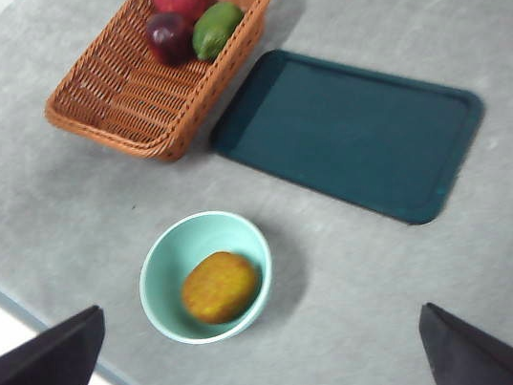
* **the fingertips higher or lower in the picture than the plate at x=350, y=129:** Lower.
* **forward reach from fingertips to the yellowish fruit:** 224 millimeters.
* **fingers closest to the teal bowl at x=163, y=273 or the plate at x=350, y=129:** The teal bowl.
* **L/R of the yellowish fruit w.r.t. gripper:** Left.
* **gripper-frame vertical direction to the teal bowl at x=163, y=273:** Down.
